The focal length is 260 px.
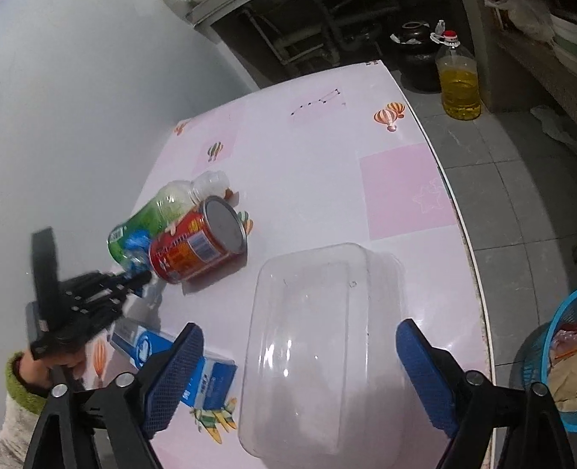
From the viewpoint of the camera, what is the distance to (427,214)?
7.31 inches

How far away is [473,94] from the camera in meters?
0.676

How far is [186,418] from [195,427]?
16 millimetres

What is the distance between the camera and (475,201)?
611 mm

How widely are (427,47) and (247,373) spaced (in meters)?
1.133

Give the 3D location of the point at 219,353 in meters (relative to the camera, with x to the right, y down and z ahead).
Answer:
(-0.064, 0.107, 0.217)

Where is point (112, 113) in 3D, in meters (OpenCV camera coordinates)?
(-0.450, -0.318, 0.511)

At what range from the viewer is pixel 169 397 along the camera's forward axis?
0.074 metres

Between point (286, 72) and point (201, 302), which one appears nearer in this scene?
point (201, 302)

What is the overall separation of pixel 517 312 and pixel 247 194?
63.2 cm

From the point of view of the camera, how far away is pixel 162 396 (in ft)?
0.229

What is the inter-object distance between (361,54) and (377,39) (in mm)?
154

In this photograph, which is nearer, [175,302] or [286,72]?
[175,302]

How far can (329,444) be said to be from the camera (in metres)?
0.132

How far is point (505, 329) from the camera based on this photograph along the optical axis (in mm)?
420

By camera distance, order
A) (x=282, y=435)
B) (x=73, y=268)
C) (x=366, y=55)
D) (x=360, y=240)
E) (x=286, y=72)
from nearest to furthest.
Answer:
(x=282, y=435)
(x=360, y=240)
(x=73, y=268)
(x=366, y=55)
(x=286, y=72)

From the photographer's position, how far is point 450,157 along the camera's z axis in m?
0.725
